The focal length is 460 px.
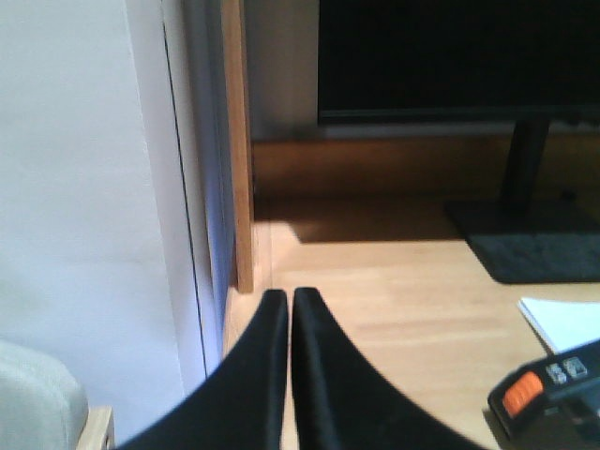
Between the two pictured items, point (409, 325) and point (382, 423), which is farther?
point (409, 325)

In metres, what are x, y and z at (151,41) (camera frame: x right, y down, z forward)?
(-0.114, -0.141, 0.401)

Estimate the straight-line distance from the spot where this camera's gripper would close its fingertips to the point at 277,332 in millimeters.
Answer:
28

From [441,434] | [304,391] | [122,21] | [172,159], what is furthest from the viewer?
[172,159]

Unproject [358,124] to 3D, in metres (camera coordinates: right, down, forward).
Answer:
(0.071, -0.080, 0.449)

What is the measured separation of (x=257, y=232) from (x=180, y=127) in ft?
0.526

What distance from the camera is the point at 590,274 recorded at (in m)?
0.475

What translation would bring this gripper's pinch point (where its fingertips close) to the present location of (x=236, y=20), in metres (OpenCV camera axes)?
(-0.036, -0.170, 0.230)

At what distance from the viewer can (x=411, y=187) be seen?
0.659m

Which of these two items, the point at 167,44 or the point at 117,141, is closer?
the point at 117,141

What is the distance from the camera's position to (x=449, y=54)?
0.424 meters

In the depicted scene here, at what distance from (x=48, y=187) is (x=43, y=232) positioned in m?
0.042

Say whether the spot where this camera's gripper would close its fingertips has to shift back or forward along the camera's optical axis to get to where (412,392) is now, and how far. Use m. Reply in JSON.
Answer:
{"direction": "forward", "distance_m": 0.235}

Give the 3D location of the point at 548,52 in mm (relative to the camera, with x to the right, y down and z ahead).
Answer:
(240, -141, 425)

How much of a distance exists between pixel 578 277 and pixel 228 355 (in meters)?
0.494

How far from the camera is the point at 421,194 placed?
66.0cm

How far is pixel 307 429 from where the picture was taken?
0.073 m

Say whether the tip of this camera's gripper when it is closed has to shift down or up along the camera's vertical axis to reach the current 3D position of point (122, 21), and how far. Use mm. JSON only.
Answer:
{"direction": "up", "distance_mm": 165}

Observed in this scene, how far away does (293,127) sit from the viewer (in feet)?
2.138

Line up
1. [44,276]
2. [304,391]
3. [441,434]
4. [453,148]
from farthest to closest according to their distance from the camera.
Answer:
[453,148]
[44,276]
[304,391]
[441,434]

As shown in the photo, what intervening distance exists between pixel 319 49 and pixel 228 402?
39.3 cm

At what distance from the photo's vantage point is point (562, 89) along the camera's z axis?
1.438 feet

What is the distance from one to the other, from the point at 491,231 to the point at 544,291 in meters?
0.109

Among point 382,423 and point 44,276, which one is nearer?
point 382,423

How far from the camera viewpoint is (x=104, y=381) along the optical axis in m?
0.472

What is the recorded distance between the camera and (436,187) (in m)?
0.662

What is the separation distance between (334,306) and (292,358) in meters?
0.350
